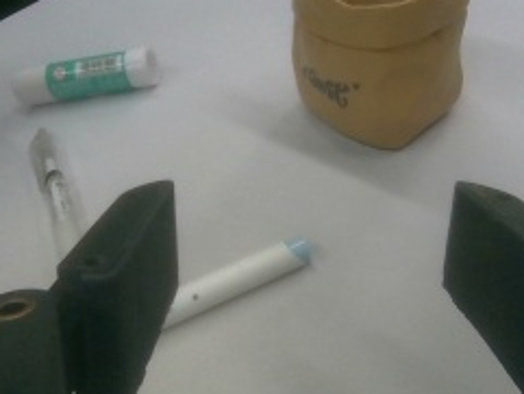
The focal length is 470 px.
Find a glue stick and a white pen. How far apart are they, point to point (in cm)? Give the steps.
Glue stick: at (114, 72), depth ~ 30.6 cm
White pen: at (283, 257), depth ~ 19.0 cm
Gap across the image ~ 14.6 cm
Depth gap = 30.6 - 19.0 = 11.6 cm
Straight-line distance = sqrt(gap across the image**2 + depth gap**2) = sqrt(14.6**2 + 11.6**2) = 18.6 cm
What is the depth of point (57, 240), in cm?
23.4
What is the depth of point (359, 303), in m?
0.181
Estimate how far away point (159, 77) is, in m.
0.326
